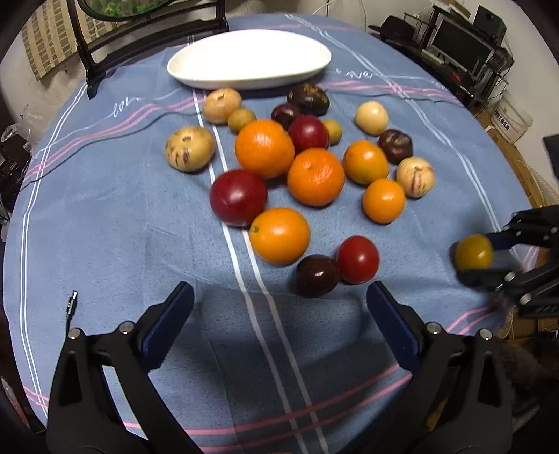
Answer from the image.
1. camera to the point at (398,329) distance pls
7.2cm
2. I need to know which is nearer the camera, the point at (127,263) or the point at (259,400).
the point at (259,400)
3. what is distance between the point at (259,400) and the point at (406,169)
21.7cm
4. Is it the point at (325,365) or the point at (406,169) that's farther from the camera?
the point at (406,169)
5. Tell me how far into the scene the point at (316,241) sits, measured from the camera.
15.7cm
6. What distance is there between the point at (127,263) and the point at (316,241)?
15.2cm
